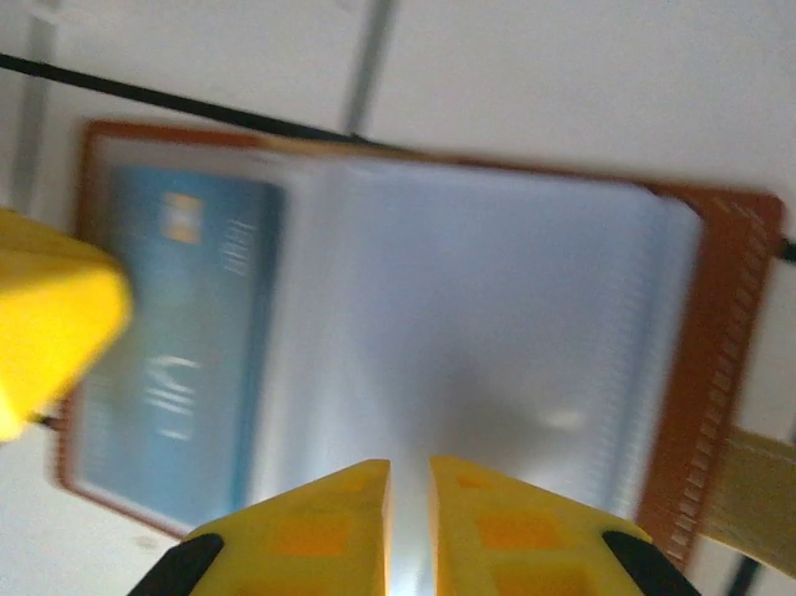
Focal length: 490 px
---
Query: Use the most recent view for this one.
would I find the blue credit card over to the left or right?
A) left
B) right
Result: A)
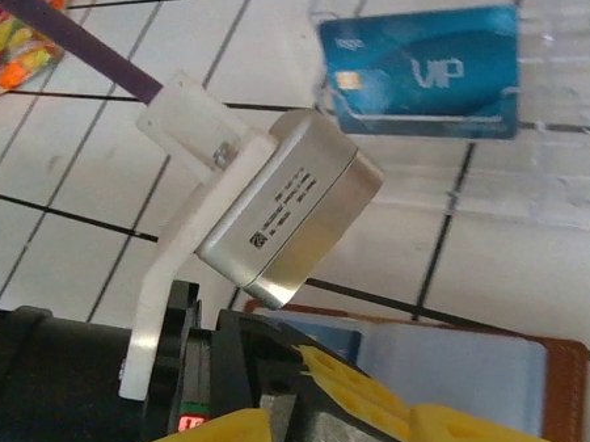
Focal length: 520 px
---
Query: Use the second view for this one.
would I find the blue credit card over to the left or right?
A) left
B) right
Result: B)
